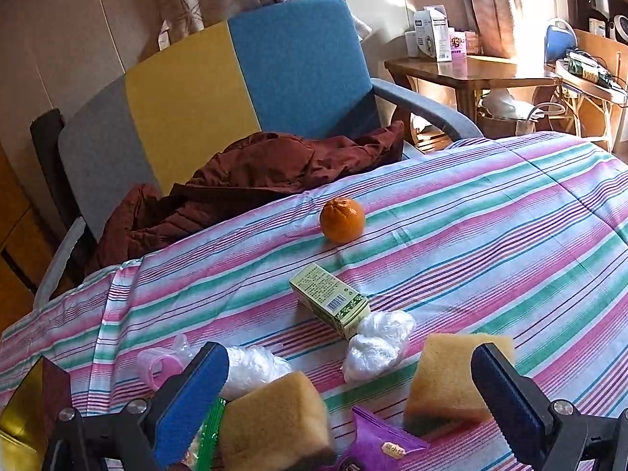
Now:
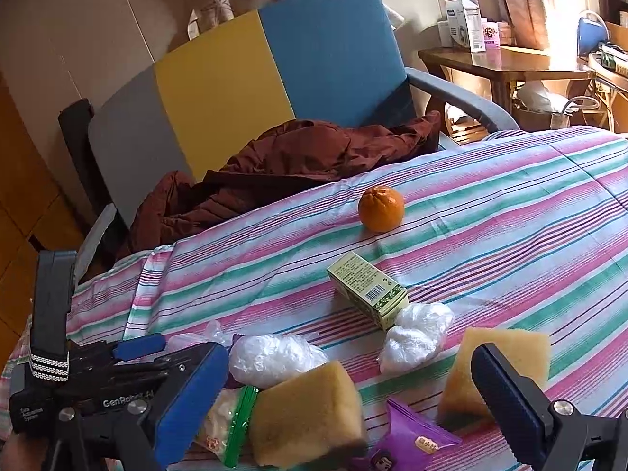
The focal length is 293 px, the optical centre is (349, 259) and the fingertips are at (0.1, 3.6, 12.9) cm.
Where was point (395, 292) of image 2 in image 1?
[356, 302]
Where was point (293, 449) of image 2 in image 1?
[263, 460]
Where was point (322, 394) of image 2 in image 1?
[287, 405]
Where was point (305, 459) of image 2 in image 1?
[276, 469]
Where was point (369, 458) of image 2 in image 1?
[338, 466]
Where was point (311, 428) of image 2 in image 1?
[279, 439]
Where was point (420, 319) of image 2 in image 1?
[381, 327]
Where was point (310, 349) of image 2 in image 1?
[274, 360]
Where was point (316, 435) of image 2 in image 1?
[284, 445]
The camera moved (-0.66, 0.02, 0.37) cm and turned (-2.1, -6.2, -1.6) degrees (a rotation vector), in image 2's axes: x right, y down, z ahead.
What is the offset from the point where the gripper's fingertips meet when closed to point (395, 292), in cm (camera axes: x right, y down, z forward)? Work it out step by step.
Match in image 1: (356, 302)
Lens distortion: small
With the camera's turn undone = (356, 302) rotated by (2.1, 6.2, 1.6) degrees = (387, 292)
Disparity in x = 387 − 395 = -8 px, too small to triangulate
Depth by eye ≈ 22.8 cm
Right of the camera = (x − centre x) × depth / focal length = (395 − 349) × 22.8 / 293 = 3.6 cm
Down from the camera = (y − centre y) × depth / focal length = (292 − 259) × 22.8 / 293 = 2.6 cm
From the fingertips = (right, down, depth) − fingertips = (3.6, 2.6, 22.8) − (0.1, 3.6, 12.9) = (3.5, -1.0, 9.9) cm
If I closed now, would that point be between the fingertips? no
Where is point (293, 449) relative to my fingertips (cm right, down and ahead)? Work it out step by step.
Match in image 1: (263, 460)
Lens distortion: too large to triangulate
Depth by eye ≈ 15.2 cm
Right of the camera ≈ -3.5 cm
Down from the camera ≈ 11.9 cm
From the fingertips = (right, down, depth) − fingertips = (-3.5, 11.9, 15.2) − (0.1, 3.6, 12.9) = (-3.6, 8.3, 2.3) cm
If I closed now, would that point be between the fingertips? no
